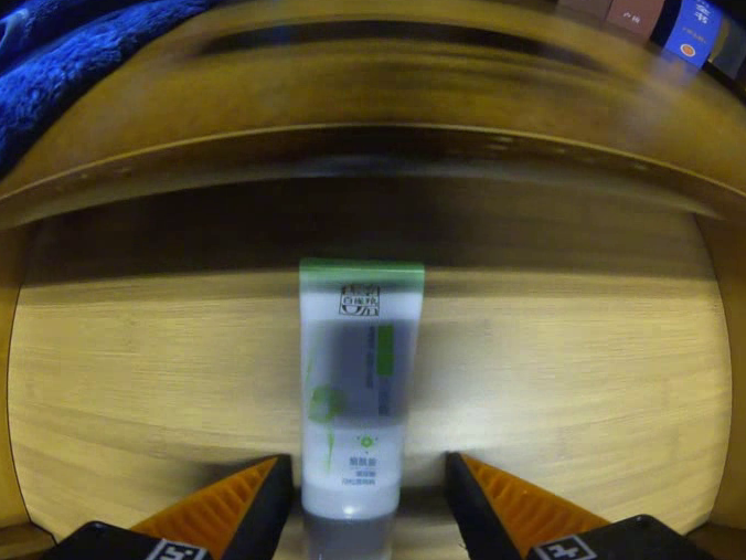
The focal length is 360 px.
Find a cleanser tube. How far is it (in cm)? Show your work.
Location: (363, 295)
Endpoints: (302, 414), (406, 419)
Apparent size = sqrt((406 - 302)^2 + (419 - 414)^2) = 104 px
Real size: about 3.8 cm
Depth = focal length * real size / apparent size = 360 * 3.8 / 104 = 13.2 cm
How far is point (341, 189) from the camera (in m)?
0.16
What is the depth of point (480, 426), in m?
0.14
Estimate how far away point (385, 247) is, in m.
0.16
